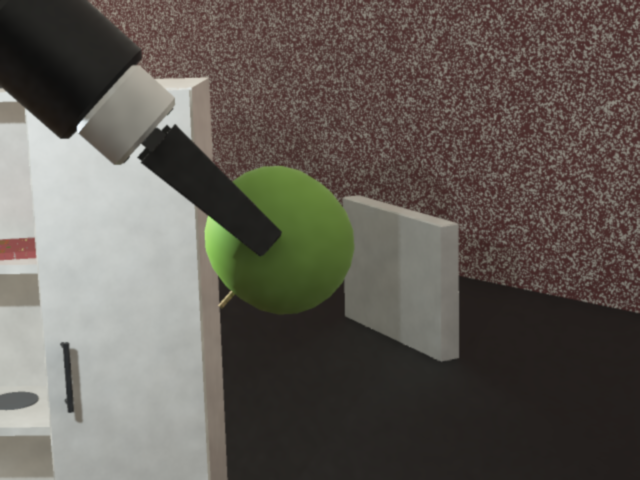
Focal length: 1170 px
Work out how far point (x=272, y=222) is from the camera's viewpoint. Measure in feet. Digits only. -> 1.8
Tell me how far it is between point (x=229, y=455) and point (x=272, y=222). Measure in feet. Digits only. -> 7.5
Find the depth of point (x=149, y=143). Measure in feet. Digits only. -> 1.7
Camera-to-point (x=275, y=395) range in feet? Digits only. -> 10.4
Let me know the depth of point (x=41, y=402). Measure in feet. Digits only. -> 7.3
